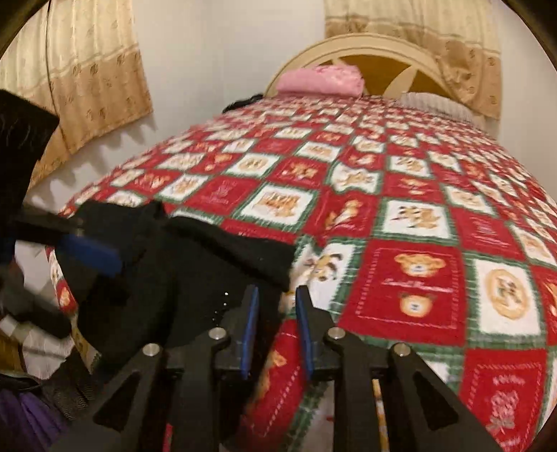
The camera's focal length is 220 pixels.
Prompt: Need the closer of point [193, 274] and point [394, 320] to the camera. Reply in plain English.
Response: Point [394, 320] sits closer.

Prompt: How far from the camera would you say point [119, 287] is? Reply in plain English.
Response: It's about 14.4 cm away.

Prompt: Quick one: depth of point [199, 69]? Reply in plain English.
Response: Looks like 151.8 cm.

Prompt: What is the depth value of point [302, 87]? Reply in plain English.
Response: About 123.1 cm from the camera.

